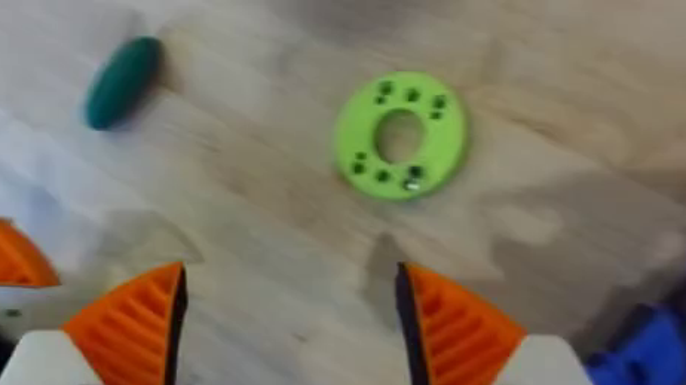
The span of the lime-green disc from edge to edge is 4 inches.
Comparing how far the lime-green disc and the dark green vegetable at [126, 75] are from the camera, the farther is the dark green vegetable.
The object referred to as the dark green vegetable at [126, 75] is roughly 4 inches long.
